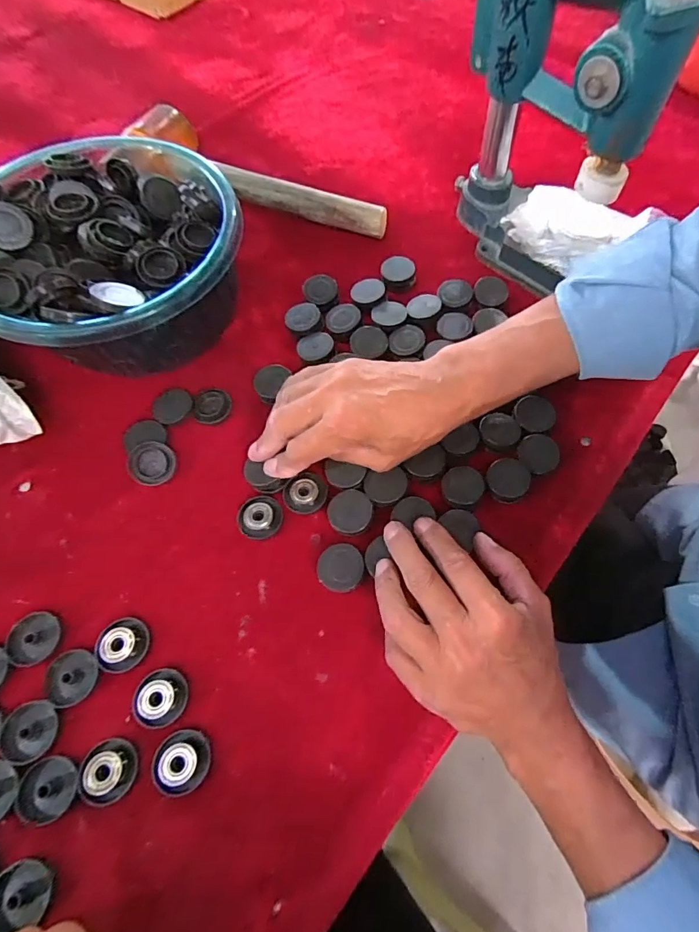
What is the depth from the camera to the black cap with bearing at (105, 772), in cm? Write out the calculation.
Edges: (109, 739), (109, 805)
Real size across the line of sight: about 3.9 cm
Size in pixels = 805 - 739 = 66 px
Focal length: about 450 px
Depth = focal length * real size / size in pixels = 450 * 3.9 / 66 = 26.6 cm
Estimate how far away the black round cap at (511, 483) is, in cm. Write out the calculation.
Edges: (485, 480), (531, 480)
Real size across the line of sight: about 3.6 cm
Size in pixels = 531 - 485 = 46 px
Depth = focal length * real size / size in pixels = 450 * 3.6 / 46 = 35.2 cm
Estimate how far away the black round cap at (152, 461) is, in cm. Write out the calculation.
Edges: (128, 463), (177, 463)
Real size across the line of sight: about 3.8 cm
Size in pixels = 177 - 128 = 49 px
Depth = focal length * real size / size in pixels = 450 * 3.8 / 49 = 34.9 cm
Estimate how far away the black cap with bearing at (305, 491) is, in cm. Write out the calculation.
Edges: (282, 493), (327, 493)
Real size across the line of sight: about 3.5 cm
Size in pixels = 327 - 282 = 45 px
Depth = focal length * real size / size in pixels = 450 * 3.5 / 45 = 35.0 cm
